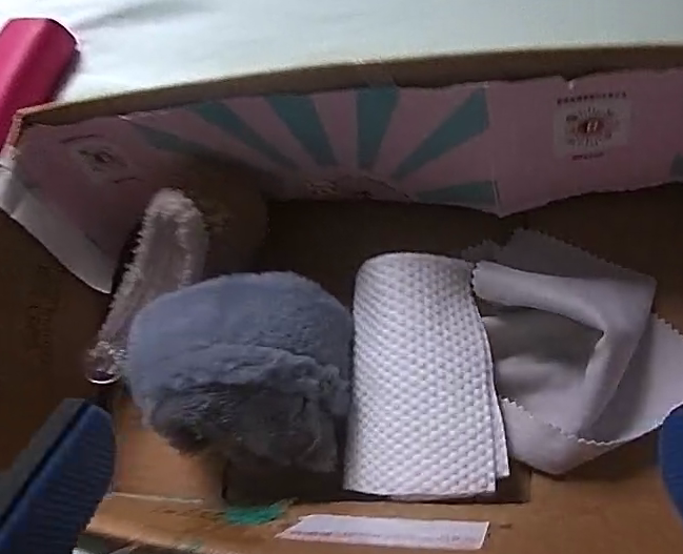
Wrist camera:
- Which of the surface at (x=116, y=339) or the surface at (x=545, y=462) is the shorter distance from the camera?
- the surface at (x=545, y=462)
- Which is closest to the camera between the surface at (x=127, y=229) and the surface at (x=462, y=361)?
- the surface at (x=462, y=361)
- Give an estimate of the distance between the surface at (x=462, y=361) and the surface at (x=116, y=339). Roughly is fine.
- 17 centimetres
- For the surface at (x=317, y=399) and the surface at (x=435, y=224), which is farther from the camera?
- the surface at (x=435, y=224)
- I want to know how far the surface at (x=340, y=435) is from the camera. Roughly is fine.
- 26 centimetres
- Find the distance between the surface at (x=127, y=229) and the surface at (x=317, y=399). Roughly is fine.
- 16 centimetres
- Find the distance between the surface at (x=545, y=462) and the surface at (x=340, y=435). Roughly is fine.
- 8 centimetres
